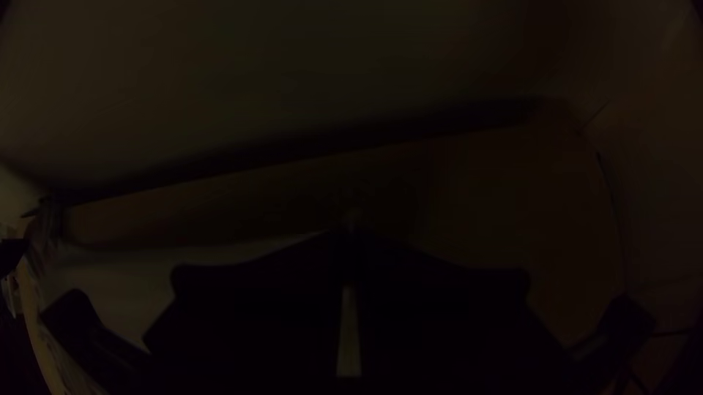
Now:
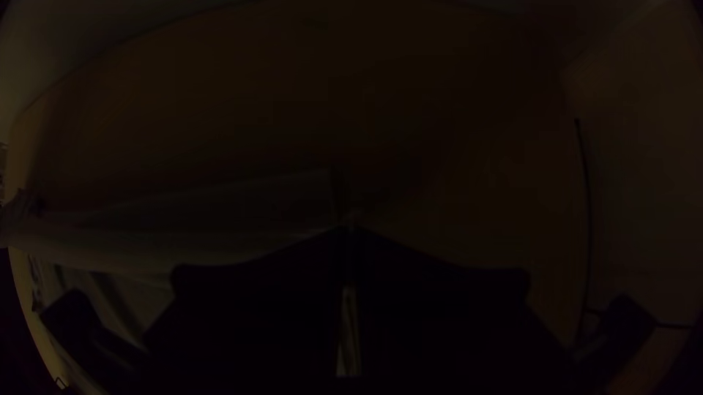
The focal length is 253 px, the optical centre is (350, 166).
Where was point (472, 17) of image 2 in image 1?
[519, 141]
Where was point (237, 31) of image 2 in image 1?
[230, 223]
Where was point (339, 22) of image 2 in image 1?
[361, 205]
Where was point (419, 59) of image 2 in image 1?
[467, 242]
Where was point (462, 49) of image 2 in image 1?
[513, 203]
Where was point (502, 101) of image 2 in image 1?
[555, 255]
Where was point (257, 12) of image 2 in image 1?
[249, 191]
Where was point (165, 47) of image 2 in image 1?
[150, 228]
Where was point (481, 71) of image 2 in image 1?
[534, 226]
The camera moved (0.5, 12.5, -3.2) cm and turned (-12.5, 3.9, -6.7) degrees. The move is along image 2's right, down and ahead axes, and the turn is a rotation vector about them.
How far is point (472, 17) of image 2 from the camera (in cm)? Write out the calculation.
Same point in image 1: (519, 141)
Lens distortion: too large to triangulate
Estimated depth ≈ 22.9 cm
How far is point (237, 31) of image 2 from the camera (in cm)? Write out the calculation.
Same point in image 1: (230, 223)
Lens distortion: too large to triangulate
Estimated depth ≈ 20.0 cm
